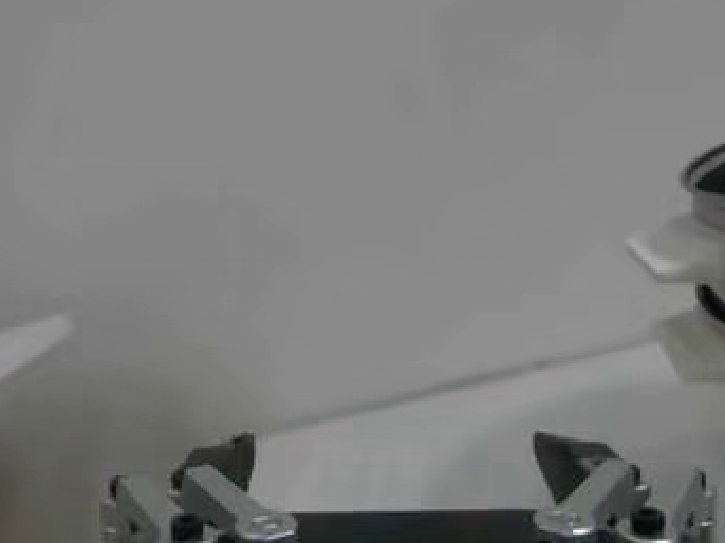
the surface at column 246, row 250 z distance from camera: 74.1 cm
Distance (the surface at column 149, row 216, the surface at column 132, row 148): 7.2 cm
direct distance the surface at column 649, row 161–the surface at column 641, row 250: 33.7 cm
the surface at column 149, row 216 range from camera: 74.2 cm
